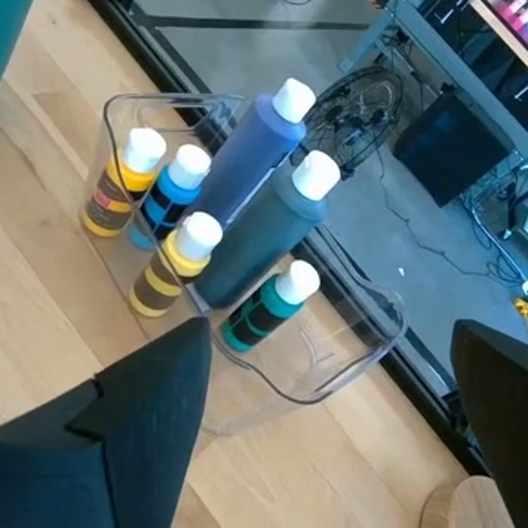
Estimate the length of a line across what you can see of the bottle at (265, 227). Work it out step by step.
Real size ≈ 4.4 cm
Endpoints: (246, 208), (288, 250)
Apparent size = √((288 - 246)² + (250 - 208)²) = 59 px
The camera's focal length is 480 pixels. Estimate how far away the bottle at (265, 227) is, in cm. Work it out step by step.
Depth = focal length × real size / apparent size = 480 × 4.4 / 59 = 35.8 cm
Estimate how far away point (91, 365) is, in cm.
33.4
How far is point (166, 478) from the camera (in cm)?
7.9
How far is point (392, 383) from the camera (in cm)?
50.0
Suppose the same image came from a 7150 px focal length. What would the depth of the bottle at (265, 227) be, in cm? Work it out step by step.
Depth = focal length × real size / apparent size = 7150 × 4.4 / 59 = 533.2 cm
